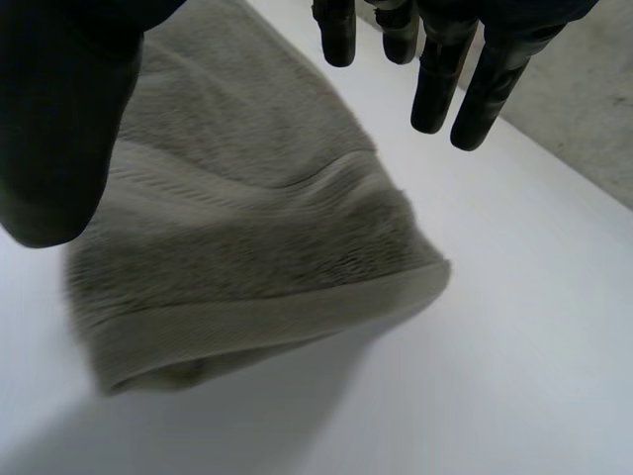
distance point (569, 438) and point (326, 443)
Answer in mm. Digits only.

187

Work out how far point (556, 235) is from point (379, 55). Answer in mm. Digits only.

340

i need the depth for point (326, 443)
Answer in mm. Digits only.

212

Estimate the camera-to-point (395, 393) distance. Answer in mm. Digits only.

246

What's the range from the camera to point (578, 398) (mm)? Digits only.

300

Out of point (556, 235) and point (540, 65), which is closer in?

point (556, 235)

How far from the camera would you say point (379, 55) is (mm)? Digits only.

563

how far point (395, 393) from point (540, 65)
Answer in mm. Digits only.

563

